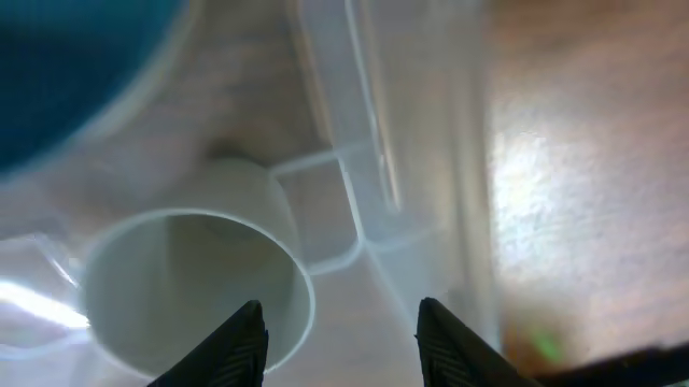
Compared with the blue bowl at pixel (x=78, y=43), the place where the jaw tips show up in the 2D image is lower.
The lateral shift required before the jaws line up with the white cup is 7.8 centimeters left.
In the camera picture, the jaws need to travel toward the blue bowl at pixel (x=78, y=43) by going up.
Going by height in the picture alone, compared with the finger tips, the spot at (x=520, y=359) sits lower.
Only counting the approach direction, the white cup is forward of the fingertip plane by 9.7 centimeters.
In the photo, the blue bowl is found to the left of the gripper.
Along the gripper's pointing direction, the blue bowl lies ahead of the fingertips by 8.3 centimeters.
